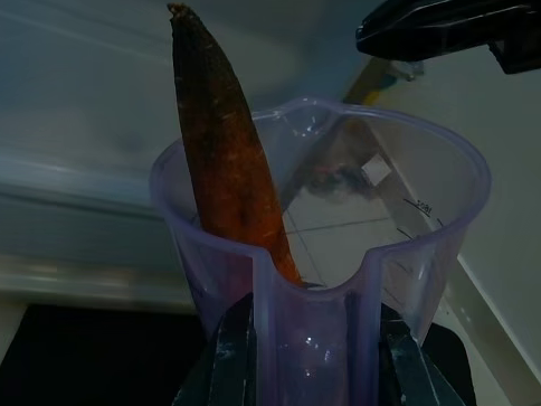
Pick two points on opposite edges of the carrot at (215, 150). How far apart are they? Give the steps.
Physical span: about 2.3 cm
Edges: (187, 159), (259, 137)
Apparent span = sqrt((259 - 187)^2 + (159 - 137)^2) = 75 px
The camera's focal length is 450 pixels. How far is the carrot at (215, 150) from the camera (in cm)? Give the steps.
Depth = focal length * physical span / apparent span = 450 * 2.3 / 75 = 13.8 cm
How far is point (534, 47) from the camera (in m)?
0.208
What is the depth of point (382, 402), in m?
0.077
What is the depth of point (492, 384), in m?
0.959
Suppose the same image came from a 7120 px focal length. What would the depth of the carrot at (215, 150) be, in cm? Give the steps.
Depth = focal length * physical span / apparent span = 7120 * 2.3 / 75 = 218.3 cm
